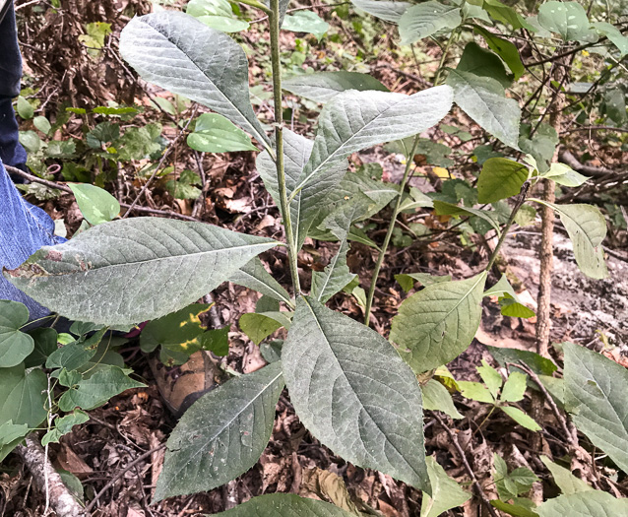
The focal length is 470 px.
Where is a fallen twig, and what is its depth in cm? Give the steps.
Location: (121, 475)
Edge pixels: (85, 508), (164, 443)
Span in pixels = sqrt((164 - 85)**2 + (508 - 443)**2) = 102 px
Actual span ~ 8.9 cm
Depth = focal length * actual span / span in pixels = 470 * 8.9 / 102 = 41.0 cm
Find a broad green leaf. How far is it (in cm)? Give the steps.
Location: (135, 269)
Edge pixels: (17, 287), (275, 243)
Span in pixels = sqrt((275 - 17)**2 + (287 - 243)**2) = 262 px
Actual span ~ 14.7 cm
Depth = focal length * actual span / span in pixels = 470 * 14.7 / 262 = 26.4 cm
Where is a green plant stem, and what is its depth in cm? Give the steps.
Location: (400, 198)
Edge pixels: (364, 322), (456, 30)
Span in pixels = sqrt((456 - 364)**2 + (322 - 30)**2) = 306 px
Actual span ~ 29.9 cm
Depth = focal length * actual span / span in pixels = 470 * 29.9 / 306 = 45.9 cm
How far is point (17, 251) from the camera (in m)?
0.379
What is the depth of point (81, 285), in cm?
25.3
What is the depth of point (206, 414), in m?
0.340
